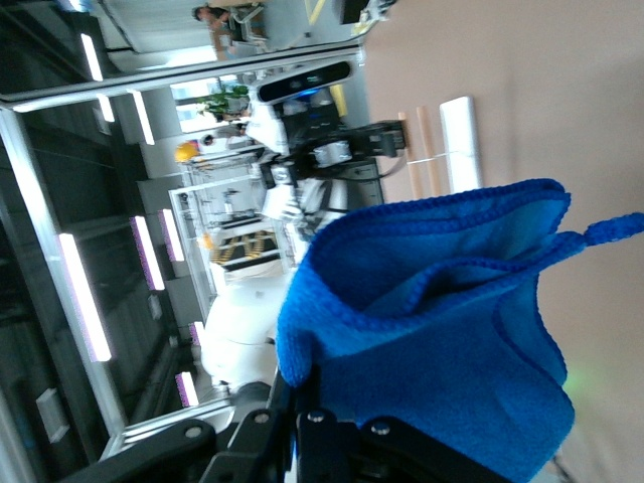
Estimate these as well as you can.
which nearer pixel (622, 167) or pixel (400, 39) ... Pixel (622, 167).
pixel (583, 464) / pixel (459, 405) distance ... 90.8 centimetres.
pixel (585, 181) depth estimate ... 64.7 centimetres.
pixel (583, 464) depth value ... 81.2 centimetres.
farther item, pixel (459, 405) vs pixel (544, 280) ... Pixel (544, 280).
